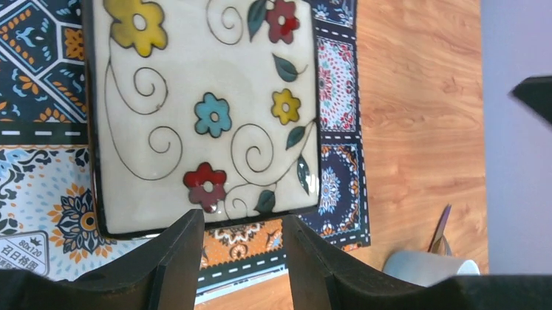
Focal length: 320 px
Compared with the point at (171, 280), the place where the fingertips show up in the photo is higher.
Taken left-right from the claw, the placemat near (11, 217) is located 0.138 metres left.
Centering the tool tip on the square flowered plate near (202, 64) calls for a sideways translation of 0.035 metres left.
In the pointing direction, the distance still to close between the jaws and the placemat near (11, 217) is 0.020 metres.
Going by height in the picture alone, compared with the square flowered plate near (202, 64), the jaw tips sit lower.
